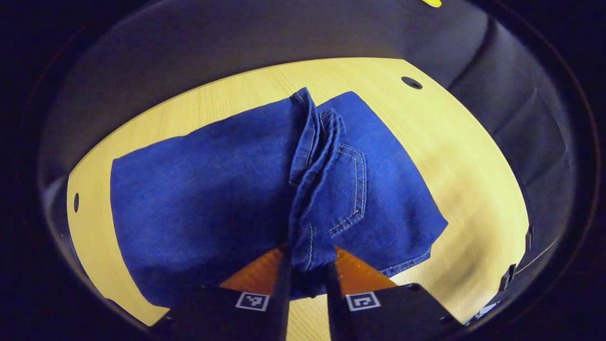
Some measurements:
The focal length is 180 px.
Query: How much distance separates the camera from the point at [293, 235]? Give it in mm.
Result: Around 125 mm.
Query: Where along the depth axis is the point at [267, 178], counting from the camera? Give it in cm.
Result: Around 17.0 cm.
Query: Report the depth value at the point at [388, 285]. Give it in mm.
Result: Around 66 mm.
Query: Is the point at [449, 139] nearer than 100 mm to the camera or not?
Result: No.
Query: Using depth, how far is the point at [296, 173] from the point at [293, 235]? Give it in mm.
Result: Around 64 mm.
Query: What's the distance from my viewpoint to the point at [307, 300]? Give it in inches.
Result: Around 5.3 in.
